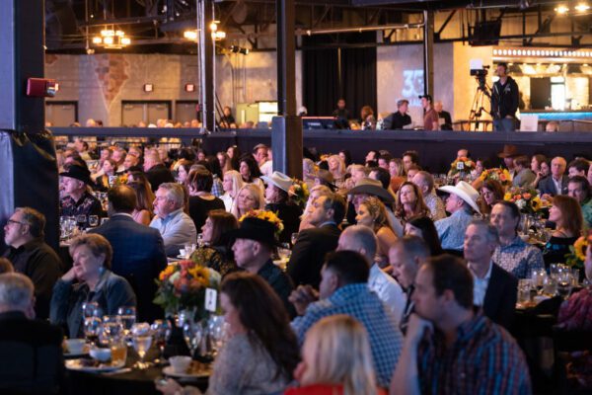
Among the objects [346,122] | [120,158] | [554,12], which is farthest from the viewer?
[554,12]

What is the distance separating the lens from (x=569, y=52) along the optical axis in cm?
2812

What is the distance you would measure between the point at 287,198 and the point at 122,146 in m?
12.3

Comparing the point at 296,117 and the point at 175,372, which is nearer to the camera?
the point at 175,372

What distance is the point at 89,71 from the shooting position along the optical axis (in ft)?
105

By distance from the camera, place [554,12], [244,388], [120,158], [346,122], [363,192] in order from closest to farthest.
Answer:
[244,388]
[363,192]
[120,158]
[346,122]
[554,12]

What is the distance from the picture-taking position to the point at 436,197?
1136 cm

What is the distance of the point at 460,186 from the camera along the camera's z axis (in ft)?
31.8

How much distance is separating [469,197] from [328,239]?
1.98 meters

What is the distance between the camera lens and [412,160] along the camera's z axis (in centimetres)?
1591

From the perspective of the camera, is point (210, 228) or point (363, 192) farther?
point (363, 192)

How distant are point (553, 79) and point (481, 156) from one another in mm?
11537

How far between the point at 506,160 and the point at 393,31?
13.0 m

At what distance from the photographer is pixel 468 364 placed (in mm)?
4422

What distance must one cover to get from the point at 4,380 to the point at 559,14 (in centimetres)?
2289

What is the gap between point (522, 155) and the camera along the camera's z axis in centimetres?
1616

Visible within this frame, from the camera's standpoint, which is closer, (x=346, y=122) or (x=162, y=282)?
(x=162, y=282)

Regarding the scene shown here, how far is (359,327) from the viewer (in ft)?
13.1

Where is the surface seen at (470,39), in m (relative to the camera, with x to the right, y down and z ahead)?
(3.89, -3.53, 25.75)

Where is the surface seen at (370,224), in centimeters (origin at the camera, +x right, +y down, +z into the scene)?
(55, 20, 851)

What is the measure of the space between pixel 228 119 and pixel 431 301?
22.5 m

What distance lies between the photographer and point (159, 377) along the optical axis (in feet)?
17.5

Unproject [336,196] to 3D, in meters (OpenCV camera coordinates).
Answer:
(0.31, -0.01, 8.73)
